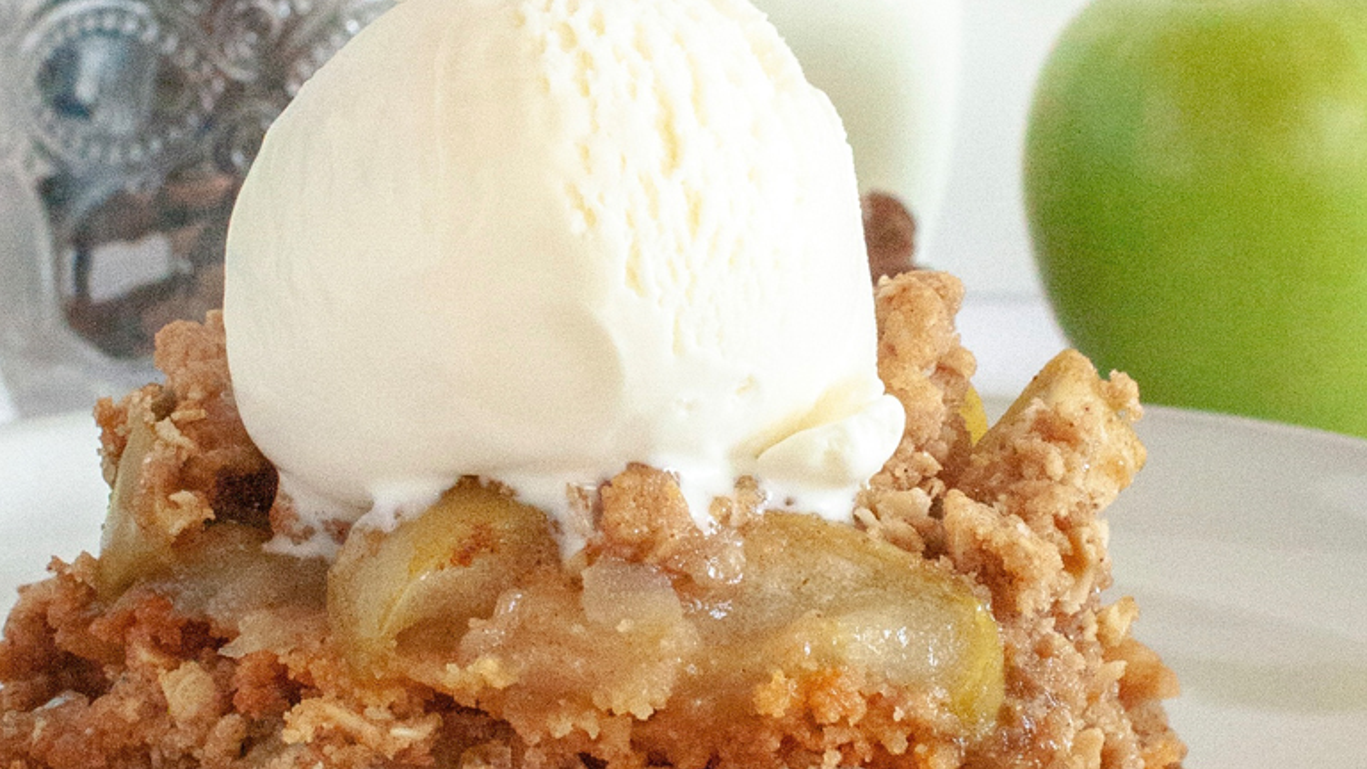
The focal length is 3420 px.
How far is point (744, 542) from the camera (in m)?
0.29
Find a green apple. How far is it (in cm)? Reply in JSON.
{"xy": [1294, 189], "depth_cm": 45.6}
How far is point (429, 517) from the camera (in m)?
0.29
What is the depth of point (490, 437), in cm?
29.2
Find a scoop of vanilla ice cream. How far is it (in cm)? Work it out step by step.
Position in the image: (552, 232)
Opposite edges: (264, 155), (873, 321)
Size in the image = √((873 - 264)² + (321 - 155)²) = 631 px
Physical size ≈ 5.4 cm
Depth = focal length × physical size / size in the image = 3420 × 5.4 / 631 = 29.3 cm
